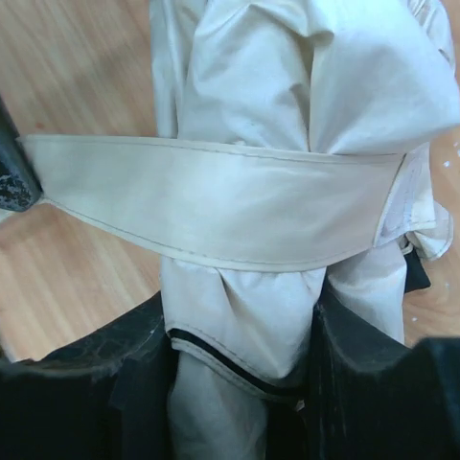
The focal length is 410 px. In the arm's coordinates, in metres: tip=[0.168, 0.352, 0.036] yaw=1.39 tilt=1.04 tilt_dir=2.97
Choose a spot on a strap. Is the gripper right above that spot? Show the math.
Strap: pixel (229, 206)
Spot straight below the gripper: (252, 277)
Offset right in the picture ≈ -0.002 m
Offset up in the picture ≈ 0.014 m
Picture right, in the arm's axes = (cos(yaw), sin(yaw)) = (cos(1.39), sin(1.39)) = (0.180, 0.984)
Picture up, in the arm's axes = (-sin(yaw), cos(yaw)) = (-0.984, 0.180)
Move = offset right × picture right + offset up × picture up = -0.002 × (0.180, 0.984) + 0.014 × (-0.984, 0.180) = (-0.014, 0.001) m
Target = tip + move = (0.168, 0.352) + (-0.014, 0.001) = (0.154, 0.353) m
Distance to move = √((-0.014)² + 0.001²) = 0.014 m
Lined up (within 0.02 m)? 0.014 < 0.02, so yes
